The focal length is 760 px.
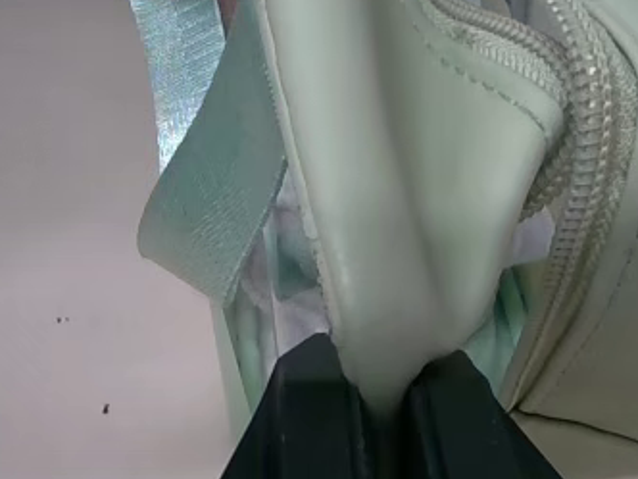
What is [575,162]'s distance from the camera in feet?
0.289

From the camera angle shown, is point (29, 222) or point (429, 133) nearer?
point (429, 133)

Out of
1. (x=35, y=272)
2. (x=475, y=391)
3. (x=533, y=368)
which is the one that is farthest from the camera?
(x=35, y=272)

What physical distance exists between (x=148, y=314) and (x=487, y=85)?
15.4 cm

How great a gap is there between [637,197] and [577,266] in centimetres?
1.1

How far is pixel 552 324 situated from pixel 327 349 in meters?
0.037

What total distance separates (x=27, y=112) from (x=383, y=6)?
0.185m

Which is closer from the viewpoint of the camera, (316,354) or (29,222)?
(316,354)

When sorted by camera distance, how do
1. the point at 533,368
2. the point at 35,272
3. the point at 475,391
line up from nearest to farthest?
the point at 475,391 → the point at 533,368 → the point at 35,272

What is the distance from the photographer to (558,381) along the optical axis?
0.371ft

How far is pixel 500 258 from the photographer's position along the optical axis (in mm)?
85

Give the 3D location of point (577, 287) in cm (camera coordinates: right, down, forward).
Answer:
(3.4, 0.6, 10.1)

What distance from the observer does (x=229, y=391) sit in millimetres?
214

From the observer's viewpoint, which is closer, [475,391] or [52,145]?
[475,391]

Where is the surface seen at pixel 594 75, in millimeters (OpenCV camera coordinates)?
(31, -18, 88)

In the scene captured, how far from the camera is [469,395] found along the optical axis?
0.076 meters

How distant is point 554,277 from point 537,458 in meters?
0.034

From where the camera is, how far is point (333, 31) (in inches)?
3.27

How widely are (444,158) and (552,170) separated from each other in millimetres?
12

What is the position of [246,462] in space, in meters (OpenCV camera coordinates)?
(-0.007, 0.021, 0.071)

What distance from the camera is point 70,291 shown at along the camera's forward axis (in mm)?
222

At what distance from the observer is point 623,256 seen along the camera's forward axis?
10.0cm

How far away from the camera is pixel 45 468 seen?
202 mm
